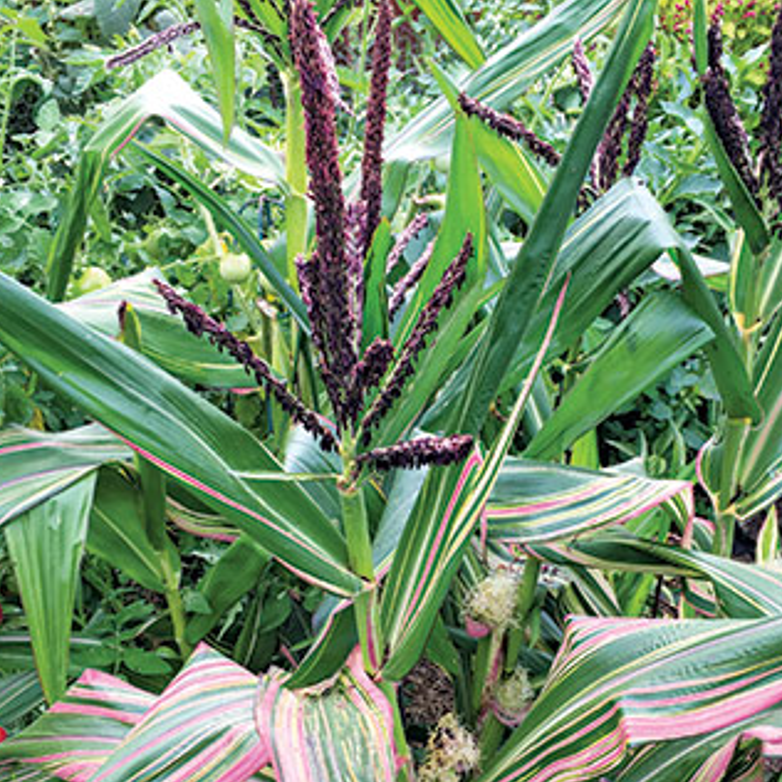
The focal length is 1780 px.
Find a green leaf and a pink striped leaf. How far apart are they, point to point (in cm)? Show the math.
Green leaf: pixel (560, 206), depth ≈ 102.1 cm
Pink striped leaf: pixel (446, 533), depth ≈ 108.5 cm
Gap in the image plane ≈ 19.9 cm
Depth gap = 108.5 - 102.1 = 6.4 cm
Straight-line distance = √(gap in the image plane² + depth gap²) = √(19.9² + 6.4²) = 20.9 cm
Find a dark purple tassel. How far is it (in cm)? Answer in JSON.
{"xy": [325, 206], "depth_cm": 94.5}
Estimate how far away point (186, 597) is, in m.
1.41
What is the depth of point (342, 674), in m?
1.15
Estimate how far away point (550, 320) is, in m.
1.16
